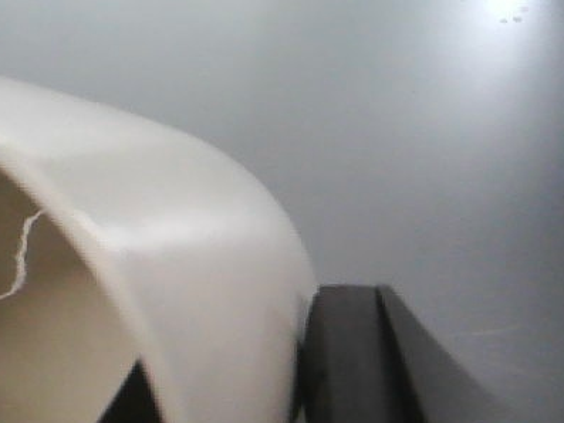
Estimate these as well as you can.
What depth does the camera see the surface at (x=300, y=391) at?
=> Around 10.7 centimetres.
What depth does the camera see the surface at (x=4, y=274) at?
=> Around 15.8 centimetres.
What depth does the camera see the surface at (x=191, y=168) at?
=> Around 10.7 centimetres.
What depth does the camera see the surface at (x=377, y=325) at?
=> Around 10.8 centimetres.
